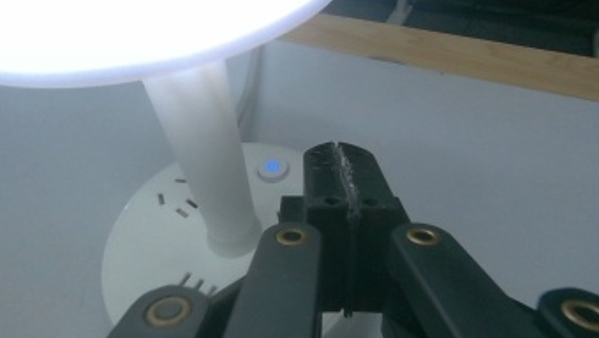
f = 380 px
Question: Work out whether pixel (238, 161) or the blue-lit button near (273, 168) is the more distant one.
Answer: the blue-lit button near (273, 168)

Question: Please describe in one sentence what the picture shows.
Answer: The picture shows a dark gripper with closed jaws in front of an illuminated white lamp standing on a pale surface, with a strip of light wood behind it.

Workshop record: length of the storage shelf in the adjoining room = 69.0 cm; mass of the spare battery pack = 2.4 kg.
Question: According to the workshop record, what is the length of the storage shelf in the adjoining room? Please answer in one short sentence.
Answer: The recorded length of the storage shelf is 69.0 cm.

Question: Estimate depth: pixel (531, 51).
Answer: 0.348 metres

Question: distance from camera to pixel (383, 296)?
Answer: 0.080 metres

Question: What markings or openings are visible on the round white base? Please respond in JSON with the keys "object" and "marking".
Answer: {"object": "round white base", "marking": "short dark slots"}

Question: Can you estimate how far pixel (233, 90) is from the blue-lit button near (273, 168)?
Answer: 0.116 metres

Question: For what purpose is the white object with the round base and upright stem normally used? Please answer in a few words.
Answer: Providing light

